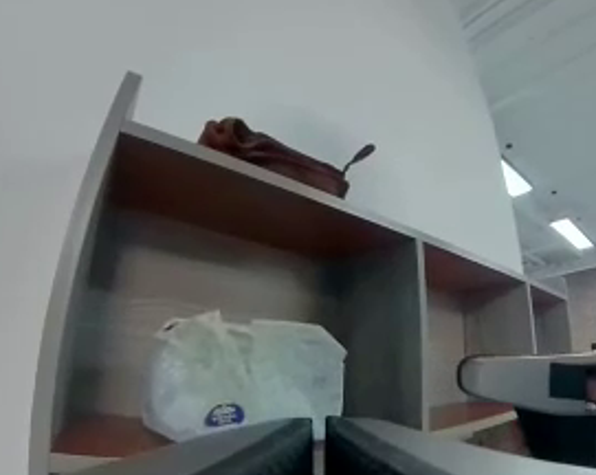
The estimated depth of pixel (478, 150) from the camera is 87.5 centimeters.
Of pixel (298, 232) and pixel (337, 205), the one farther from the camera is pixel (298, 232).
Pixel (196, 7) is at a depth of 45.1 centimeters.
